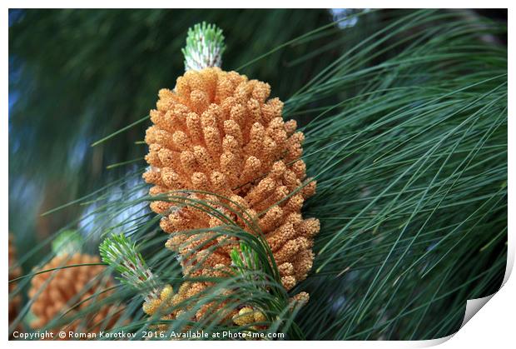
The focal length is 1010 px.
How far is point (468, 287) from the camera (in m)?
0.52
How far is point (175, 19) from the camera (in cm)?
60.7
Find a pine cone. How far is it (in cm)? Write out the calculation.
Location: (230, 167)
Opposite edges: (180, 77), (293, 286)
Size in the image = √((293 - 180)² + (286 - 77)²) = 238 px
Physical size ≈ 10.5 cm
Depth = focal length × physical size / size in the image = 1010 × 10.5 / 238 = 44.6 cm
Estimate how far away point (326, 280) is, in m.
0.50
